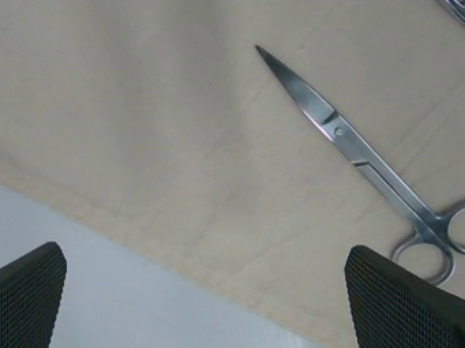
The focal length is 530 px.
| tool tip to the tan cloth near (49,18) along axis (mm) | 105 |
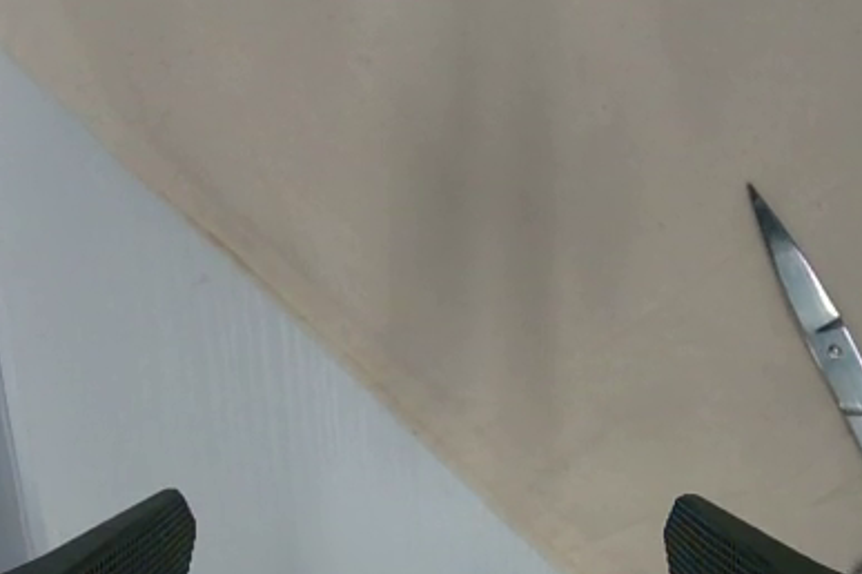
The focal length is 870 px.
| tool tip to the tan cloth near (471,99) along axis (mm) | 124 |
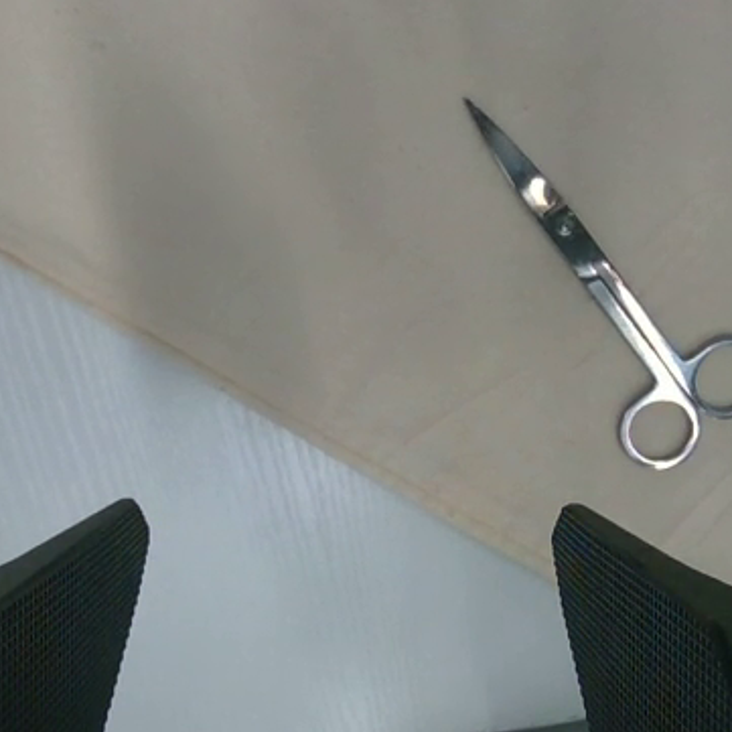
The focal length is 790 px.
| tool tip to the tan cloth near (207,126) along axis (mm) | 128 |
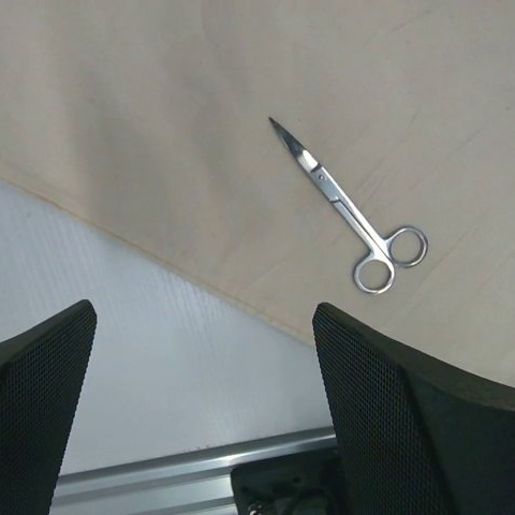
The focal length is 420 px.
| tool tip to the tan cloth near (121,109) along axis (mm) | 142 |
